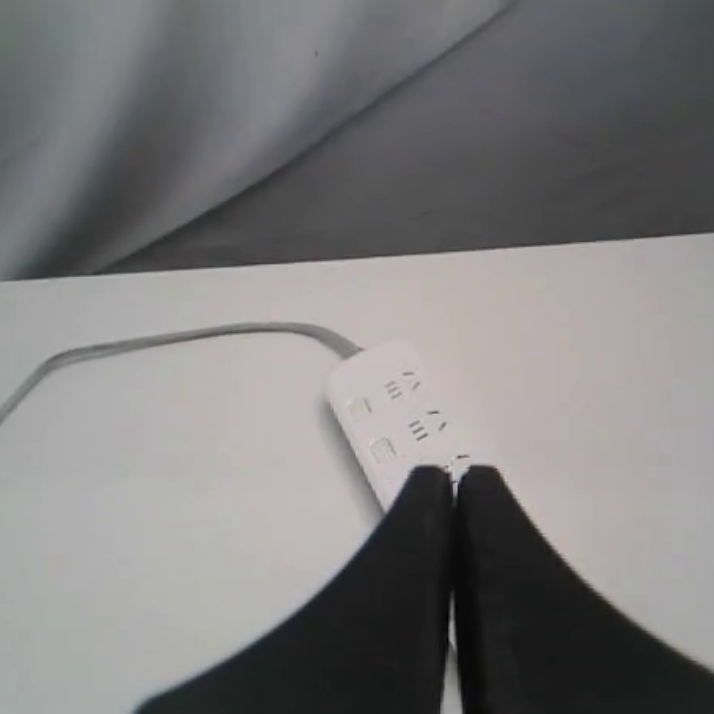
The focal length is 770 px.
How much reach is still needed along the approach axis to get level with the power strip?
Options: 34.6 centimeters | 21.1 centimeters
34.6 centimeters

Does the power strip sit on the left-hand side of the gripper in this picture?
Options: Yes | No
Yes

